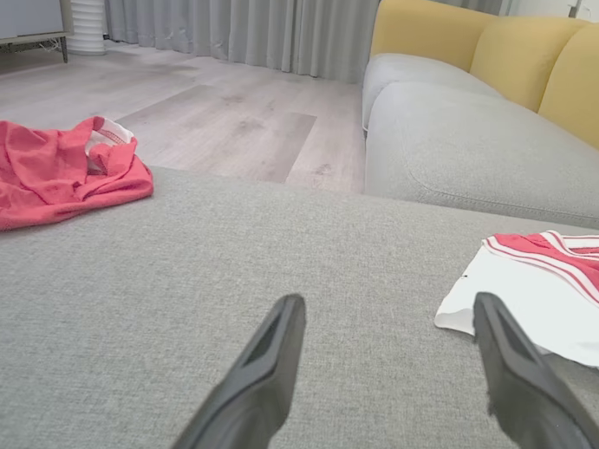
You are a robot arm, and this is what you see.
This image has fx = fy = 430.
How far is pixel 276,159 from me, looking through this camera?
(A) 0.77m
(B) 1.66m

B

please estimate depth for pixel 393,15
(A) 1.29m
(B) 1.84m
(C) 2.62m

C

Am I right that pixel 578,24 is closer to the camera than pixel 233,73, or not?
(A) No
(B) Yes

B

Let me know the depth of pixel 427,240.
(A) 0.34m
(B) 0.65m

A

